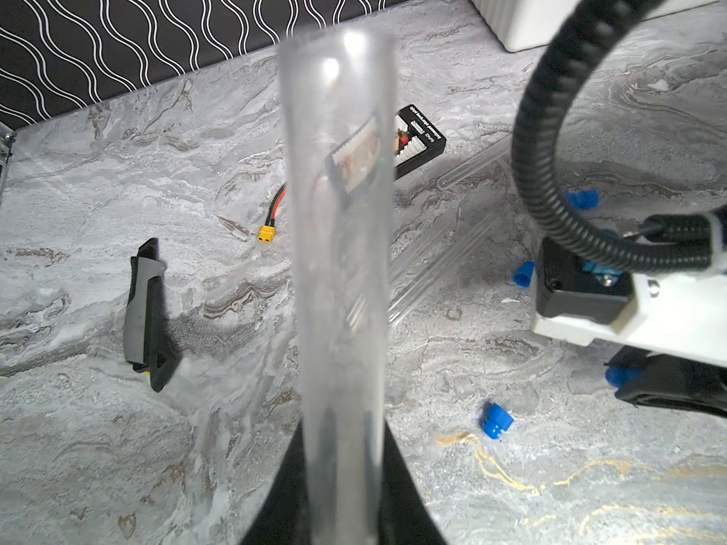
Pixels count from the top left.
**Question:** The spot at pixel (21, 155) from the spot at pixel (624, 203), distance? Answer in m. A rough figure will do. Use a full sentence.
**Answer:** The spot at pixel (21, 155) and the spot at pixel (624, 203) are 0.75 m apart.

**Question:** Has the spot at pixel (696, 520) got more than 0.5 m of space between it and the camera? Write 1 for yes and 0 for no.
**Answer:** 0

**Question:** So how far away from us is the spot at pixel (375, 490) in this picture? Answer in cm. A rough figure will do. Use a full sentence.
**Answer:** The z-distance from the camera to the spot at pixel (375, 490) is 7 cm.

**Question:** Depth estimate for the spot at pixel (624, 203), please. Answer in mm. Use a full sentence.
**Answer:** The camera is separated from the spot at pixel (624, 203) by 317 mm.

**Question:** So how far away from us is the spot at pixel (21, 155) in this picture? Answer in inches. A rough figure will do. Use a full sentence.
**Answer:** From the lens, the spot at pixel (21, 155) is about 16 in away.

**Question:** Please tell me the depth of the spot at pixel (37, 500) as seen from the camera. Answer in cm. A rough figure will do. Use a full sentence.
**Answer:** The spot at pixel (37, 500) appears at a camera distance of 24 cm.

